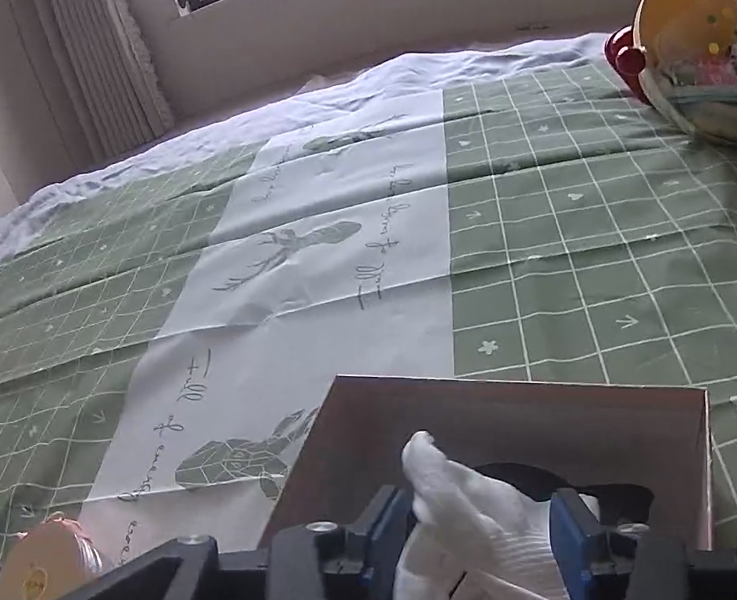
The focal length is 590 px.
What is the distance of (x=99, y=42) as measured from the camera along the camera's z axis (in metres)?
1.844

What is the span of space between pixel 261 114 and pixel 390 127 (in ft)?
1.490

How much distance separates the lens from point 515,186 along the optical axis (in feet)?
1.911

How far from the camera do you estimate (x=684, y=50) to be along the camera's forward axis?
518 millimetres

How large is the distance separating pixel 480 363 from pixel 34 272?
82.4cm

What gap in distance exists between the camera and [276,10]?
1885 millimetres

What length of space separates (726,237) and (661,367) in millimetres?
165

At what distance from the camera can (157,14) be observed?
1896 millimetres

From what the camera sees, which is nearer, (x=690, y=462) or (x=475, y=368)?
(x=690, y=462)

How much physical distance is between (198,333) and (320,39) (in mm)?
1680

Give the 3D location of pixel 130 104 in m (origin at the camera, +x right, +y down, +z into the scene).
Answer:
(-0.905, -0.730, 1.977)

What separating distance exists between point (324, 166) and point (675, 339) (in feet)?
1.793

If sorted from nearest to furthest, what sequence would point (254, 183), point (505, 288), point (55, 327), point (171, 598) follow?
point (171, 598) → point (505, 288) → point (55, 327) → point (254, 183)

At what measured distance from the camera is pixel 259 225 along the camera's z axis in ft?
2.284

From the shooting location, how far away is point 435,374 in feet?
1.309

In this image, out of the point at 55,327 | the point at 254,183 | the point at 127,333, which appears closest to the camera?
the point at 127,333

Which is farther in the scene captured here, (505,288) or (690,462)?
(505,288)

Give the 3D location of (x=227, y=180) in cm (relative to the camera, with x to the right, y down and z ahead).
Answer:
(-21.8, -18.3, 86.5)

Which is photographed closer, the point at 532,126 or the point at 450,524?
the point at 450,524

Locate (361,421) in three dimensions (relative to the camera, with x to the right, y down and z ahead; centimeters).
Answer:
(-0.5, 6.6, 31.7)

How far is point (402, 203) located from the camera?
2.042 feet

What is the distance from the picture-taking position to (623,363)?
1.153 feet

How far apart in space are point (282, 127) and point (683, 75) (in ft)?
2.284
